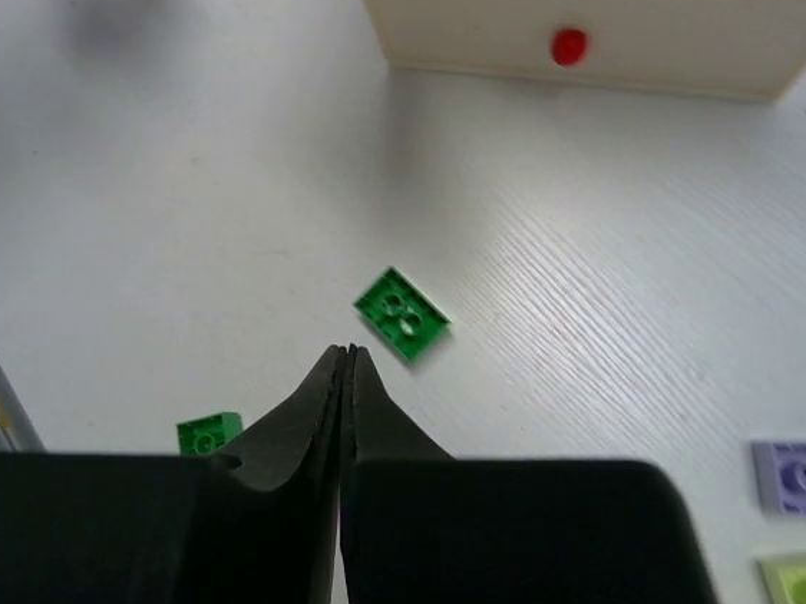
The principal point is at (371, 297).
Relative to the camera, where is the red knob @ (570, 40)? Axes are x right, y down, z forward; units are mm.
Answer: 106, -137, 298
